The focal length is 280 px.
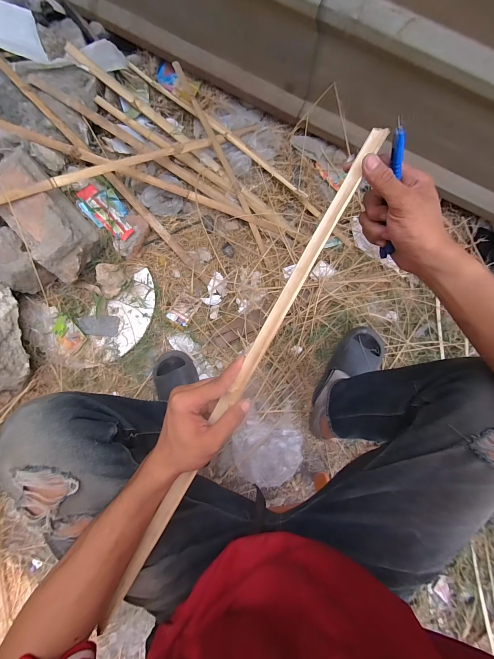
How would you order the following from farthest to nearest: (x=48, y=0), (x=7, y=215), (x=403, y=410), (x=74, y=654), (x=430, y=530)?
(x=48, y=0)
(x=7, y=215)
(x=403, y=410)
(x=430, y=530)
(x=74, y=654)

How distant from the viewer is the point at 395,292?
2.718ft

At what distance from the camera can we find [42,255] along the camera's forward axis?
676 millimetres

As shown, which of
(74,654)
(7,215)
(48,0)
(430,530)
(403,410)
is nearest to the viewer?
(74,654)

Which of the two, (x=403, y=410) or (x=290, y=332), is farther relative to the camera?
(x=290, y=332)

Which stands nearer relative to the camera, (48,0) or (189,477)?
(189,477)

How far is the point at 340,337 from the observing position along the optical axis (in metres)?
0.83

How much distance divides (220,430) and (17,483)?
221mm

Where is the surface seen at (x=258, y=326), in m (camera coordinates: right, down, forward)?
(0.033, -0.010, 0.810)

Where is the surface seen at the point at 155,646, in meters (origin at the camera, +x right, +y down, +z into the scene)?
(-0.128, 0.445, 0.394)

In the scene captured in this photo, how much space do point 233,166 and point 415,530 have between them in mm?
932

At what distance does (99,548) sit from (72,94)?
1.13 m

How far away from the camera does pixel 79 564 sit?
29.2cm

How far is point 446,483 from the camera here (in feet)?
1.12

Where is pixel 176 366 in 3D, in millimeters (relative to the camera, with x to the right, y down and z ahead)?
(-198, 105, 788)

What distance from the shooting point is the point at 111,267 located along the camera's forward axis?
2.627 ft

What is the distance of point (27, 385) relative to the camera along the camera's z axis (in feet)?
2.47

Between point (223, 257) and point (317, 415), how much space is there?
1.733 feet

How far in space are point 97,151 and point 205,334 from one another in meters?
0.67

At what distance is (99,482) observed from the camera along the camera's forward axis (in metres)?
0.34

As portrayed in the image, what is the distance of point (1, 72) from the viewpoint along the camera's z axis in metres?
0.81

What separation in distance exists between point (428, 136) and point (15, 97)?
3.934 feet
